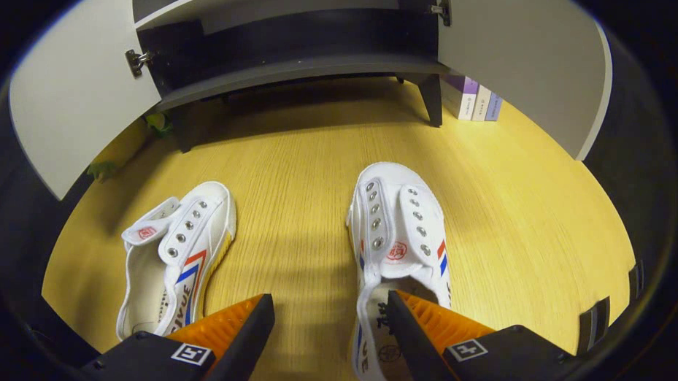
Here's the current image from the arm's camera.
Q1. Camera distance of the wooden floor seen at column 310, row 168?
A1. 311 mm

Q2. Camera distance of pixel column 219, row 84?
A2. 280 mm

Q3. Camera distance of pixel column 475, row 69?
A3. 197 mm

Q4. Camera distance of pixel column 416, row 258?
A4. 145 mm

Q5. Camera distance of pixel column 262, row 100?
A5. 511 mm

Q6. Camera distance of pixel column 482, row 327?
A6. 80 mm

